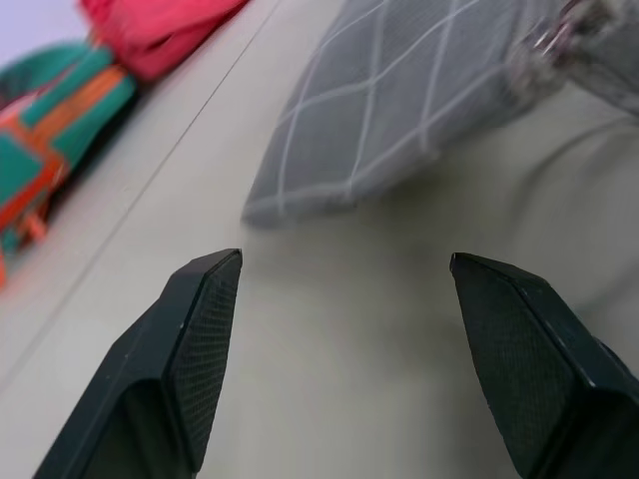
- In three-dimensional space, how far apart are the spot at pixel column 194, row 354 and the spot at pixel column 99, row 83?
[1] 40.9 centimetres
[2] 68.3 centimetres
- [1]
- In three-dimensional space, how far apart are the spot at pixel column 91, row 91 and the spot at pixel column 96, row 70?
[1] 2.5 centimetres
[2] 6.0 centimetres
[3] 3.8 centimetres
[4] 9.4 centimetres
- [1]
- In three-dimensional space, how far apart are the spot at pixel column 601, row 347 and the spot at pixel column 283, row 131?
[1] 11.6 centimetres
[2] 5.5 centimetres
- [1]
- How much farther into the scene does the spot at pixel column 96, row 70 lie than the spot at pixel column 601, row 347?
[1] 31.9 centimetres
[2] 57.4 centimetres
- [1]
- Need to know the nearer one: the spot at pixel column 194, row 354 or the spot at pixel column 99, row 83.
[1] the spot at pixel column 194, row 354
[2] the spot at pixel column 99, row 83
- [1]
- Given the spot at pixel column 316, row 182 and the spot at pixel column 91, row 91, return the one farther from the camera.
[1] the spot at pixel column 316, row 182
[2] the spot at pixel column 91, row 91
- [2]
